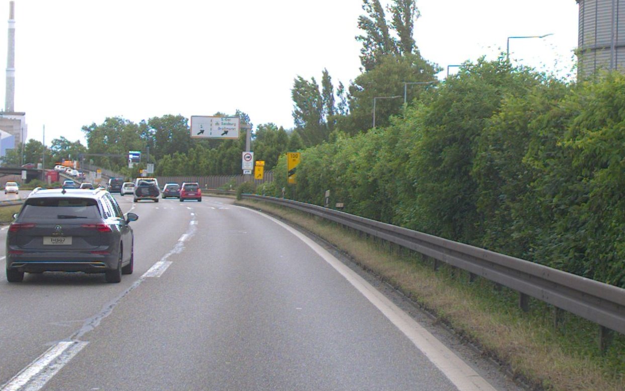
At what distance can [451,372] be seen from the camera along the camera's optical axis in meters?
14.3

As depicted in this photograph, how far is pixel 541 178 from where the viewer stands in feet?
68.9

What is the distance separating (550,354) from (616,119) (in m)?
2.89

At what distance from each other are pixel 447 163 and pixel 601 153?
12758mm

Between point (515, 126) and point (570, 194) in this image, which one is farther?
point (515, 126)

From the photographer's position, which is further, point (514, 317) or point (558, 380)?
point (514, 317)

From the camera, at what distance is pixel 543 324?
52.7ft

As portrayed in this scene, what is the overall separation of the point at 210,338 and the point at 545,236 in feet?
14.9

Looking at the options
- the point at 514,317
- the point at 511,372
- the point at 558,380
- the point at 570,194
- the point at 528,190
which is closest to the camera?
the point at 558,380

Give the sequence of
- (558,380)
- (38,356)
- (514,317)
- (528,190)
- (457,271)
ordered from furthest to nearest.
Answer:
1. (457,271)
2. (528,190)
3. (514,317)
4. (38,356)
5. (558,380)

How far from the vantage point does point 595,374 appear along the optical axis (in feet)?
40.5

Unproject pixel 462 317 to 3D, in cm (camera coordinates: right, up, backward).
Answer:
(160, -129, -1844)

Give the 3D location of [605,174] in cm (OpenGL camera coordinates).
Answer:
(284, 20, -1673)

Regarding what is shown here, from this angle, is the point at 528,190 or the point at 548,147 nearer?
the point at 548,147

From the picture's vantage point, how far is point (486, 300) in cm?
1991

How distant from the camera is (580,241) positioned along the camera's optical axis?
17904 mm

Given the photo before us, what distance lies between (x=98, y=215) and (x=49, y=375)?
12011 mm

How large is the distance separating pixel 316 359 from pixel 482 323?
2.89m

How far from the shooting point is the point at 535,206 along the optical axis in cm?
2137

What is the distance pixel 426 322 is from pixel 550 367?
627 centimetres

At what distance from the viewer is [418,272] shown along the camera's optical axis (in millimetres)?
26455

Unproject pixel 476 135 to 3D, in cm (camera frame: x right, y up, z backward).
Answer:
(247, 89, -2604)

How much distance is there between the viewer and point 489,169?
2526 cm
